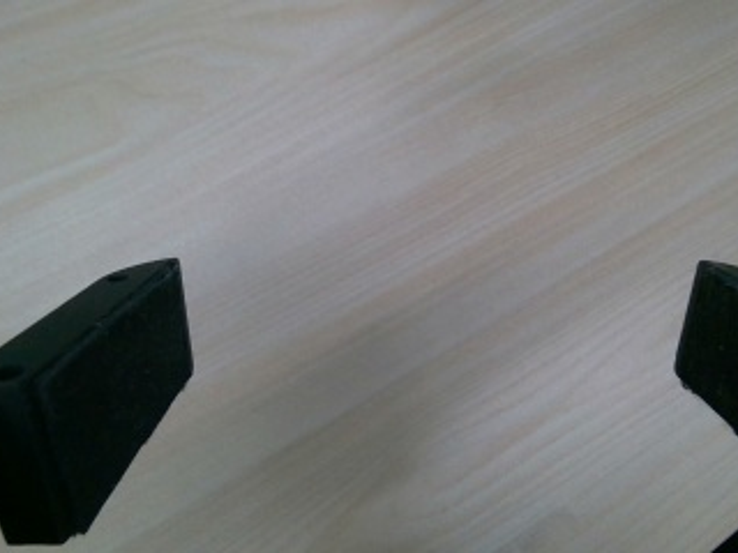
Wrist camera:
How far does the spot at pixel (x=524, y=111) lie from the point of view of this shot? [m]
0.201 m
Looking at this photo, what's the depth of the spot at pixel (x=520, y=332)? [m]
0.178 m
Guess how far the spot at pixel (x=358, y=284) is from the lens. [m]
0.178 m
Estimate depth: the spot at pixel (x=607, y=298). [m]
0.184 m
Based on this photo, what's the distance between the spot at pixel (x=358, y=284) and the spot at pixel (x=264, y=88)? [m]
0.085 m
